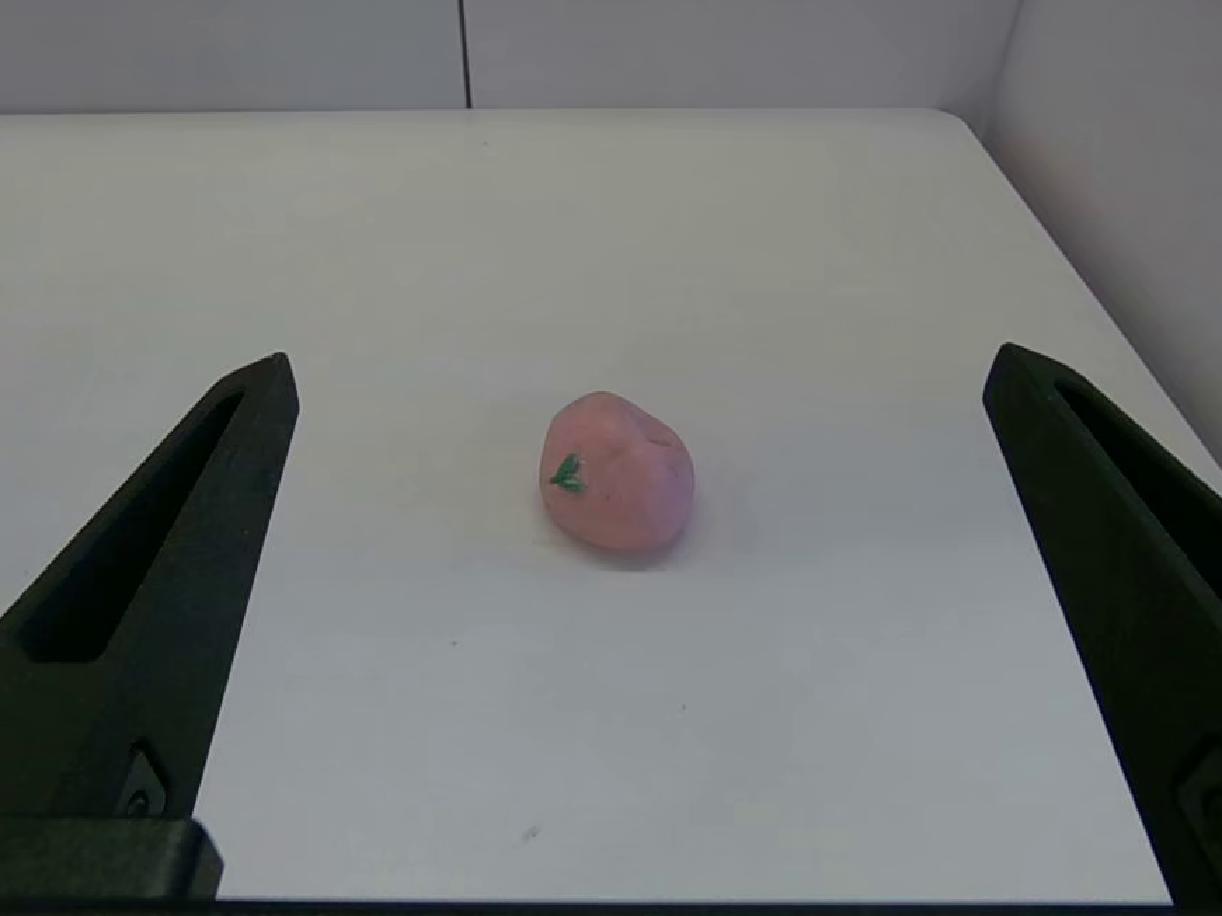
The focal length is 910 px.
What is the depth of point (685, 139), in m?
0.619
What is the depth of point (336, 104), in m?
0.669
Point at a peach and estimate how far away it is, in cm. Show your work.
Position in the image: (619, 472)
Endpoints: (544, 442), (689, 514)
Apparent size = √((689 - 544)² + (514 - 442)²) = 162 px
Real size ≈ 5.7 cm
Depth = focal length · real size / apparent size = 910 · 5.7 / 162 = 32.0 cm
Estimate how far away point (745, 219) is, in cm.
52.7
